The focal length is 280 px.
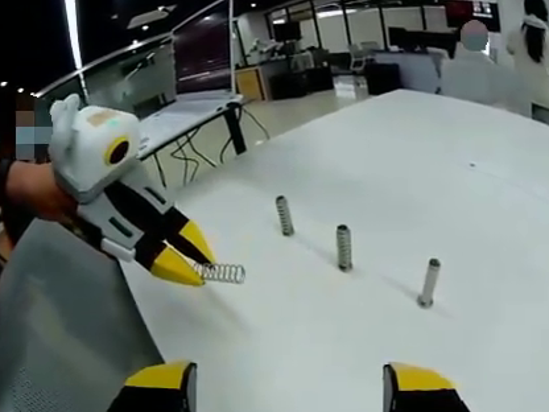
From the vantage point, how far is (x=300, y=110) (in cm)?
394.0

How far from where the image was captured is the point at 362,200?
41.9 centimetres

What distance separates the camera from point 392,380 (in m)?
0.080

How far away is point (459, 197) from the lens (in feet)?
1.219

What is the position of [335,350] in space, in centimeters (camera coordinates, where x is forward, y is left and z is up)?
(22.6, -5.6, -13.1)

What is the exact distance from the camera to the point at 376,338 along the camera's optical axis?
0.225 metres

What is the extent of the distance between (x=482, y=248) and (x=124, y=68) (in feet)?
21.372

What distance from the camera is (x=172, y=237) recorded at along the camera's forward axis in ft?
0.811

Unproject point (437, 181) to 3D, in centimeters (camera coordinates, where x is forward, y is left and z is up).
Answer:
(41.8, -27.5, 5.0)

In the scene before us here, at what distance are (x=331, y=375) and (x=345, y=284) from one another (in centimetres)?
10.8

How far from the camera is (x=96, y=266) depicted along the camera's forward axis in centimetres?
38.7

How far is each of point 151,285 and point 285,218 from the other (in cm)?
21.4

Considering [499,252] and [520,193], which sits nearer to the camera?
[499,252]

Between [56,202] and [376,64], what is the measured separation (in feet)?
16.003

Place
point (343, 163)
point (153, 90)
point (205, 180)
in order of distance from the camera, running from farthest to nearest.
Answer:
point (153, 90), point (205, 180), point (343, 163)

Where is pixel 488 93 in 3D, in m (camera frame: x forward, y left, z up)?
(0.917, -0.948, 0.558)

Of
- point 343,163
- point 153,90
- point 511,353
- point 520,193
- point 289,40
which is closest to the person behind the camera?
point 511,353

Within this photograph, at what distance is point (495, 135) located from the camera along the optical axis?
0.553m

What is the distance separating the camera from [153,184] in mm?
256

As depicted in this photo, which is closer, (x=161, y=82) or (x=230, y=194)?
(x=230, y=194)

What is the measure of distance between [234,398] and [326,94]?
5035mm

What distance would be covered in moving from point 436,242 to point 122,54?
6522mm
